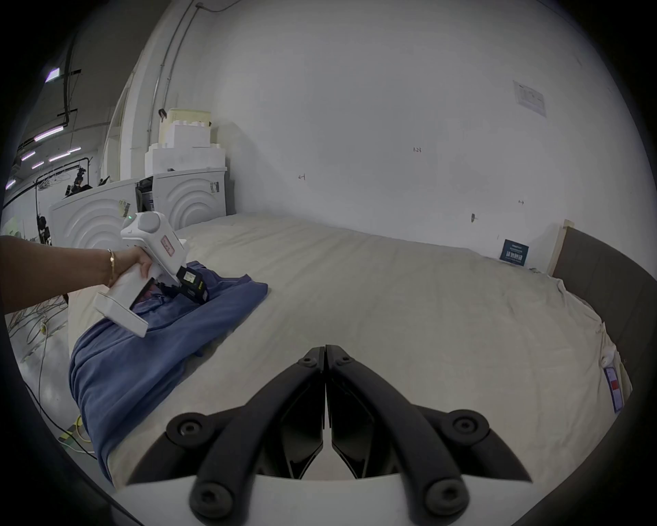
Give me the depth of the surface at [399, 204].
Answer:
93.4 centimeters
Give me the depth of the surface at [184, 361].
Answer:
22.2 centimeters
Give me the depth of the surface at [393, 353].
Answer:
28.3 centimeters
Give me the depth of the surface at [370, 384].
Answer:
6.6 centimeters
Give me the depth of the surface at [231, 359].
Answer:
25.1 centimeters
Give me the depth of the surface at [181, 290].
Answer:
31.7 centimeters
